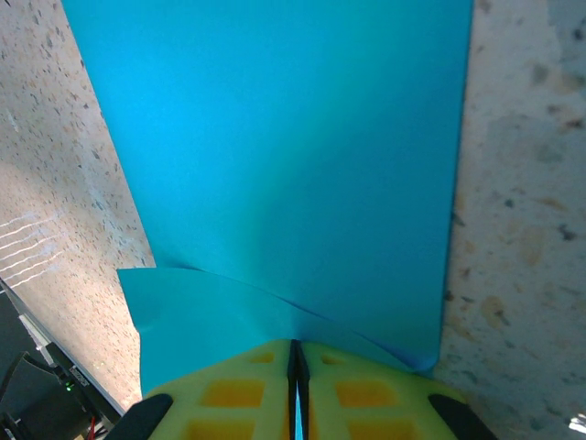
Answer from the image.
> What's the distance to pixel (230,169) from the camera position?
78mm.
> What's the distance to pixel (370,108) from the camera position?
52mm.
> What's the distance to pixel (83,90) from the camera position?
107mm.
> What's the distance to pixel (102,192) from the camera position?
134mm.
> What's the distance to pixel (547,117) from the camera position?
40mm.
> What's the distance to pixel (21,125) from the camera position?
160mm.
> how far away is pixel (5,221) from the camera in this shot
303mm.
